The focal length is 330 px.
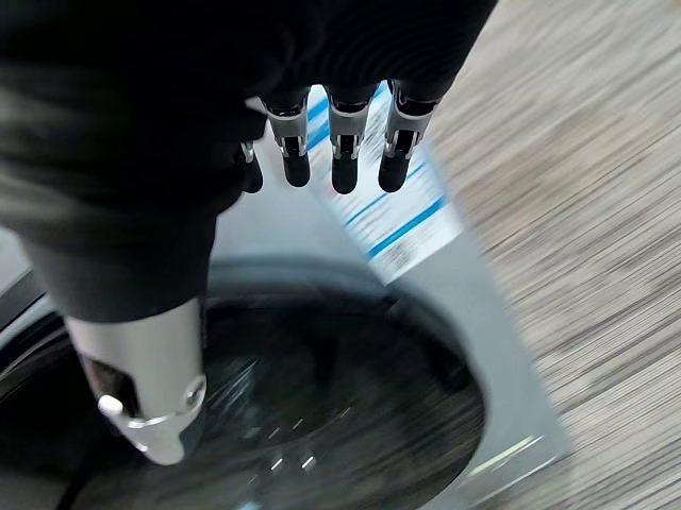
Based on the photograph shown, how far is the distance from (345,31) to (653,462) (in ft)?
2.310

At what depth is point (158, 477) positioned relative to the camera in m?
0.271

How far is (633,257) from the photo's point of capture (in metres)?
0.690

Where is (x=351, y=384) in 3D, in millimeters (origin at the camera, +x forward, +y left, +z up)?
(251, -20, -85)

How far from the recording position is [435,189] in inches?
8.55

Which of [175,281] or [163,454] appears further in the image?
[163,454]

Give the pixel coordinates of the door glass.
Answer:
(319, 415)

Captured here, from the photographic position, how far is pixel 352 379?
9.80 inches

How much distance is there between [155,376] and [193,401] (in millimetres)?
15

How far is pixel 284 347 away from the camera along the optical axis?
227 mm

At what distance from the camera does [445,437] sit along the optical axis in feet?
0.976

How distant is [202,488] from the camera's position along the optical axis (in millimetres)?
277

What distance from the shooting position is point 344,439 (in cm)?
27.5

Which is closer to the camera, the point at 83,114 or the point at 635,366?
the point at 83,114

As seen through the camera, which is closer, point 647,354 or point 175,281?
point 175,281

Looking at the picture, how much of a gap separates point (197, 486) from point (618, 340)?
28.12 inches

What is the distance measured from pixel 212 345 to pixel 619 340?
2.359 ft

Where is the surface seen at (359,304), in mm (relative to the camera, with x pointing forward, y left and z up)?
(233, -24, -23)
